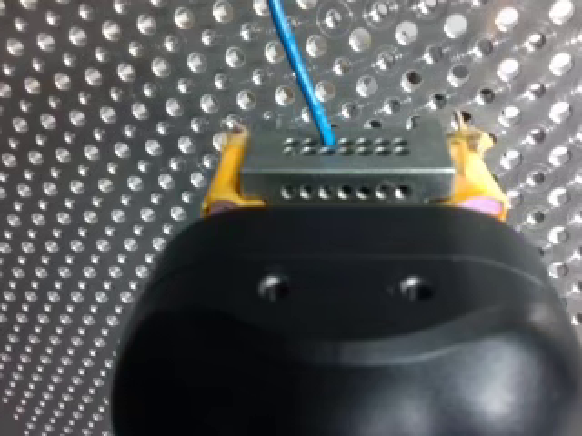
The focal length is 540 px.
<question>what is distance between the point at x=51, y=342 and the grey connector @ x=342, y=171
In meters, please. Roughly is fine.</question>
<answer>0.37 m.</answer>
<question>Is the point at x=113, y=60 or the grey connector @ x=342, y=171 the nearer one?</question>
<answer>The grey connector @ x=342, y=171.</answer>
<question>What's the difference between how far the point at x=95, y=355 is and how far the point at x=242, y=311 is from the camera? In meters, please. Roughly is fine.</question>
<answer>0.34 m.</answer>
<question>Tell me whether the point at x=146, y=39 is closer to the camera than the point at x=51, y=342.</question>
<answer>Yep.</answer>
